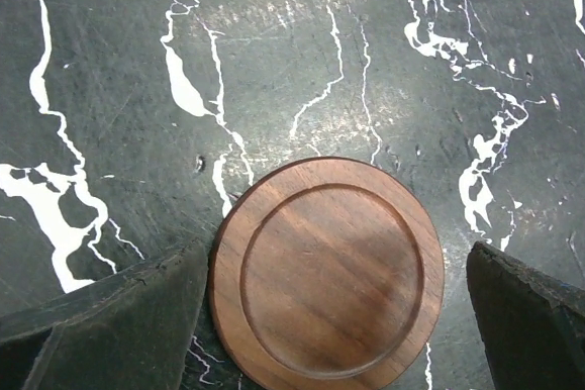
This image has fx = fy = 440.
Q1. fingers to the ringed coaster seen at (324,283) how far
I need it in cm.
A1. 1.6 cm

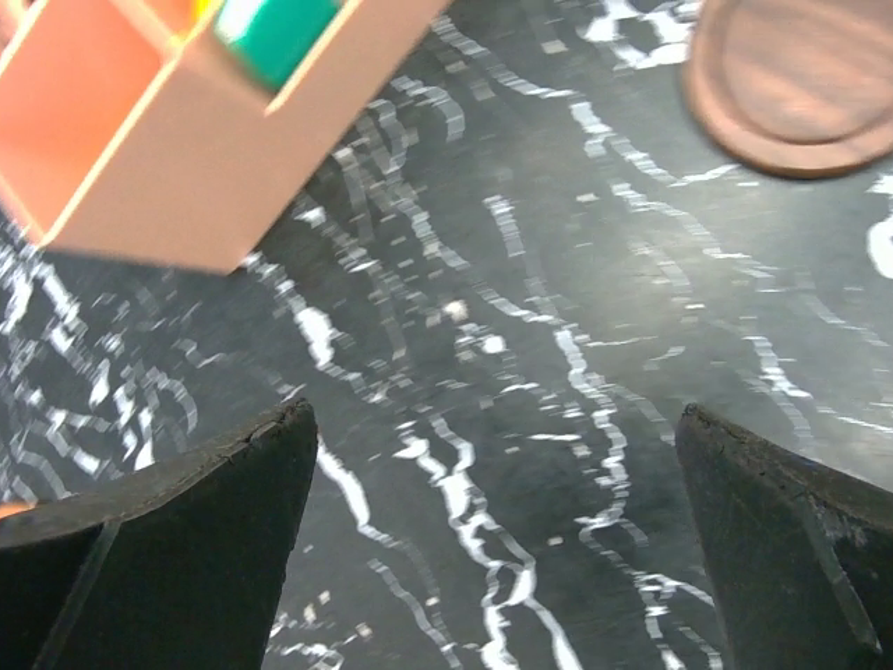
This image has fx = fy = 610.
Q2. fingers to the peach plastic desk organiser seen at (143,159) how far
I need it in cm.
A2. 15.7 cm

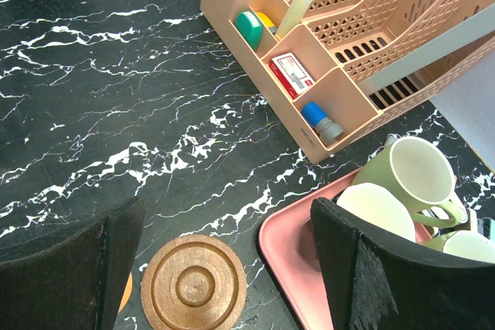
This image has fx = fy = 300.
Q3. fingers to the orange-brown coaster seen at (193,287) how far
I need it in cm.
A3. 20.0 cm

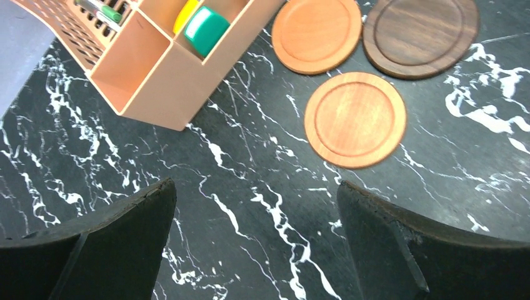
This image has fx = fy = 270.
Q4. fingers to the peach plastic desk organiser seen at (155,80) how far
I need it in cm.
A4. 15.5 cm

